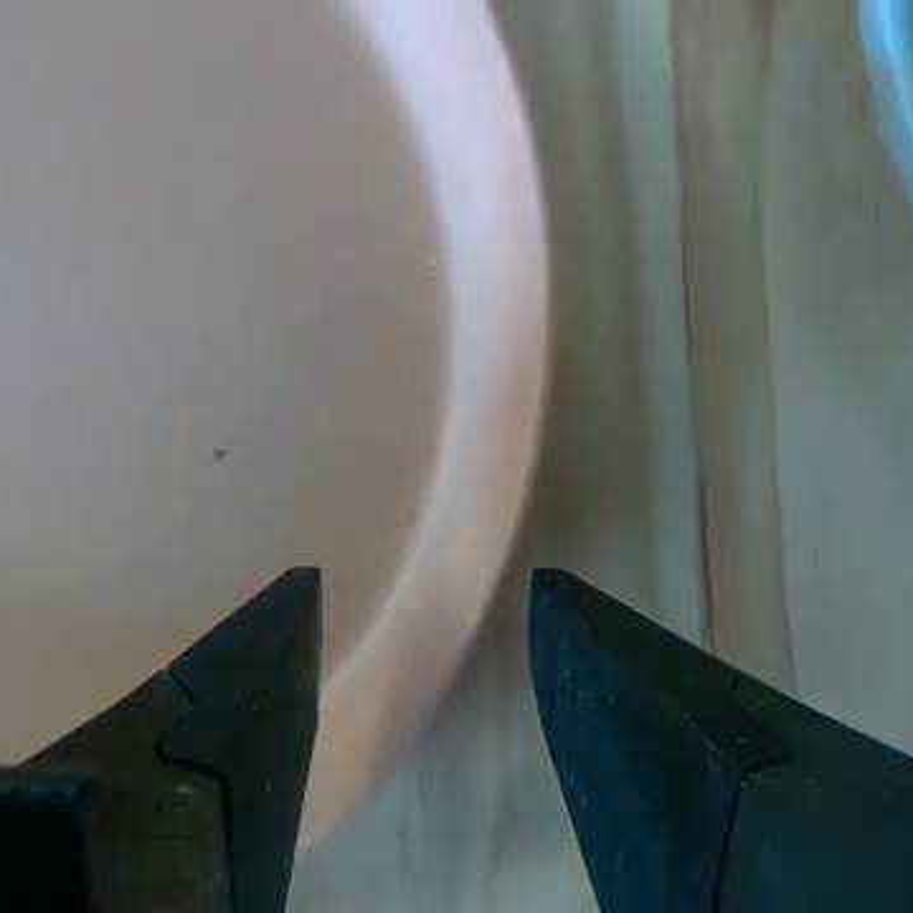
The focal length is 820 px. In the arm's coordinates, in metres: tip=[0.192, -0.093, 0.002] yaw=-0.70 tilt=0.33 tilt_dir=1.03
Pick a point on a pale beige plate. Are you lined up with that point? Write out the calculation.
Pale beige plate: pixel (46, 280)
Going straight down, the gripper lands at: (433, 586)
Gap right in the picture ≈ -0.061 m
Gap up in the picture ≈ 0.047 m
Picture right, in the arm's axes = (cos(yaw), sin(yaw)) = (cos(-0.70), sin(-0.70)) = (0.765, -0.644)
Picture up, in the arm's axes = (-sin(yaw), cos(yaw)) = (0.644, 0.765)
Move = gap right × picture right + gap up × picture up = -0.061 × (0.765, -0.644) + 0.047 × (0.644, 0.765) = (-0.016, 0.075) m
Goal = tip + move = (0.192, -0.093) + (-0.016, 0.075) = (0.176, -0.018) m
Distance to move = √((-0.016)² + 0.075²) = 0.077 m
Lined up (within 0.02 m)? 0.077 ≥ 0.02, so no
